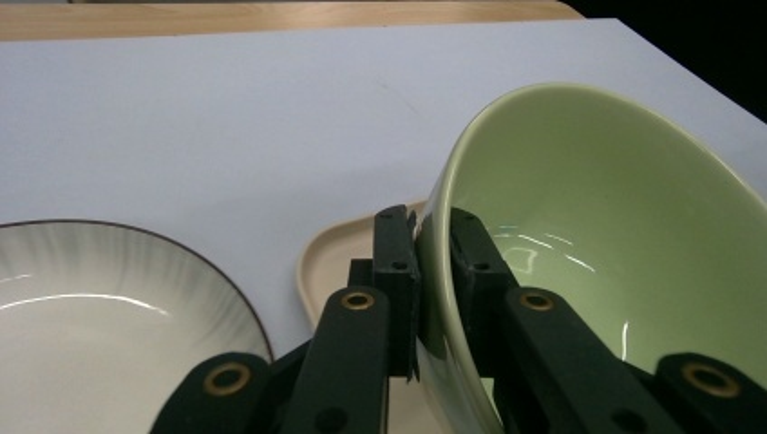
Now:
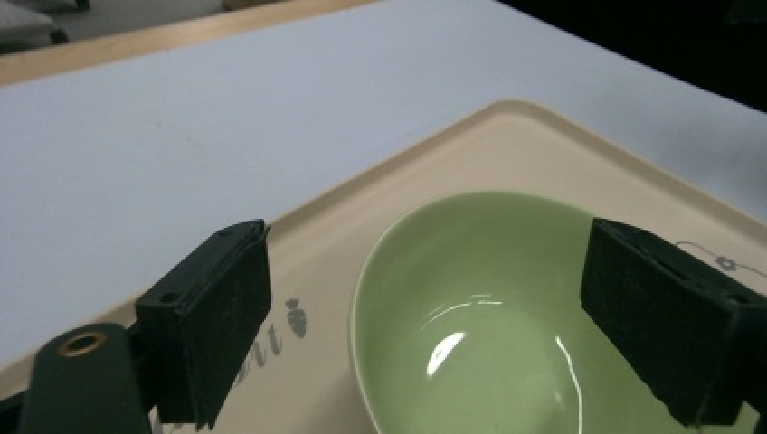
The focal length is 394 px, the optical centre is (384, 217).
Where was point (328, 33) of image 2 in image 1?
[505, 40]
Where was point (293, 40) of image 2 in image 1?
[477, 40]
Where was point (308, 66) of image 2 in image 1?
[490, 65]
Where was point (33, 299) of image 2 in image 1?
[321, 189]
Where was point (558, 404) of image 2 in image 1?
hidden
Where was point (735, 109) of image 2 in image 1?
out of view
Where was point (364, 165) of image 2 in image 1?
hidden
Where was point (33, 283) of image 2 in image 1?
[320, 178]
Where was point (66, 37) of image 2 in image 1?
out of view
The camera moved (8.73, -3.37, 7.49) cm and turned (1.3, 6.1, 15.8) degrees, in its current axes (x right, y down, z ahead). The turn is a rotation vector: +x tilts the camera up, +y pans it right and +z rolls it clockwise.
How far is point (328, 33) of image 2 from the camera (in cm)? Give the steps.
Same point in image 1: (505, 40)
Lens distortion: small
With the camera's turn undone = (505, 40) rotated by (-1.3, -6.1, -15.8) degrees = (411, 34)
Parallax in x = 411 - 328 = 83 px
Pixels from centre = 411 - 384 = 27 px
Depth = (focal length * move right - pixels from centre * move ahead) / parallax = (394 * 8.73 - 27 * 7.49) / 83 = (3439.62 - 202.23) / 83 = 3237.39 / 83 = 39.0 cm
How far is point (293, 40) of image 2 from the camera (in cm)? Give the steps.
Same point in image 1: (477, 40)
Lens distortion: small
With the camera's turn undone = (477, 40) rotated by (-1.3, -6.1, -15.8) degrees = (385, 40)
Parallax in x = 385 - 293 = 92 px
Pixels from centre = 385 - 384 = 1 px
Depth = (focal length * move right - pixels from centre * move ahead) / parallax = (394 * 8.73 - 1 * 7.49) / 92 = (3439.62 - 7.49) / 92 = 3432.13 / 92 = 37.3 cm
